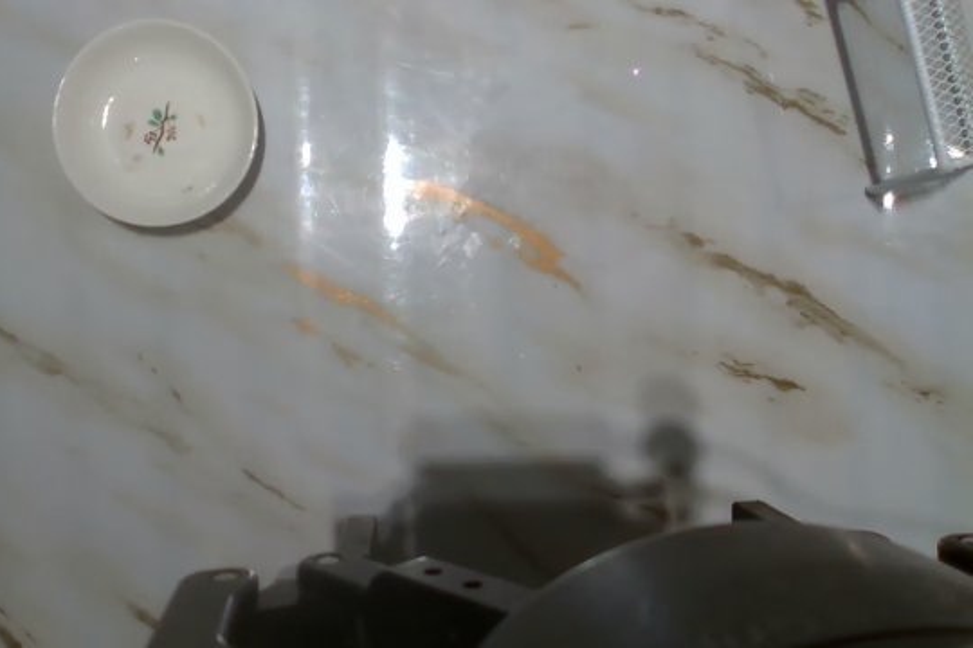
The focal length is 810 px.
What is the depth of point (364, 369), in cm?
42.8
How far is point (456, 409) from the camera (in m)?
0.43
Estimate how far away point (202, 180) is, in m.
0.42
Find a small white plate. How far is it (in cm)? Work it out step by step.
Location: (154, 110)
Edge pixels: (53, 123), (256, 123)
Apparent size = 256 - 53 = 203 px
Physical size ~ 10.1 cm
Depth = focal length * physical size / apparent size = 810 * 10.1 / 203 = 40.3 cm
